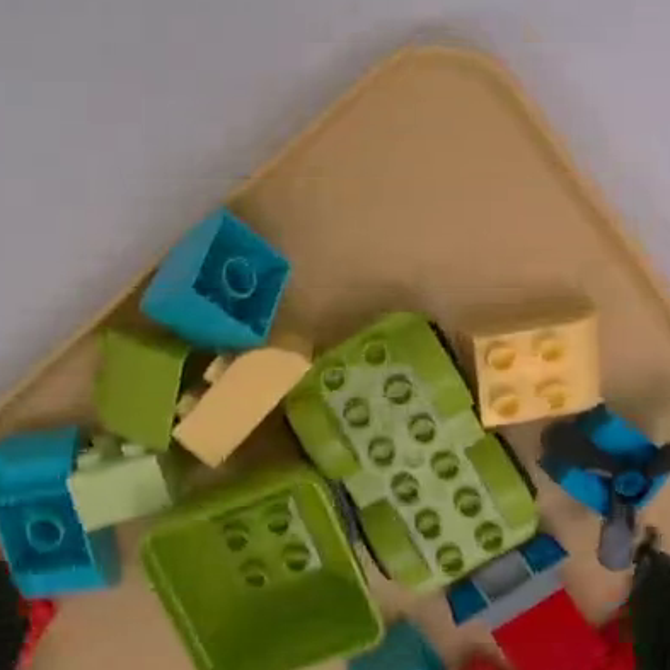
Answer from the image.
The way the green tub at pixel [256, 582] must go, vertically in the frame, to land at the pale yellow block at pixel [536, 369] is up.
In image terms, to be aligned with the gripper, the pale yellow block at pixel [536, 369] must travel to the left.
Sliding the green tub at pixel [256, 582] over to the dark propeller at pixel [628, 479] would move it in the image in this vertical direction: up.
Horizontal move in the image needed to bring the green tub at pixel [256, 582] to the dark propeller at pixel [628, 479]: right.
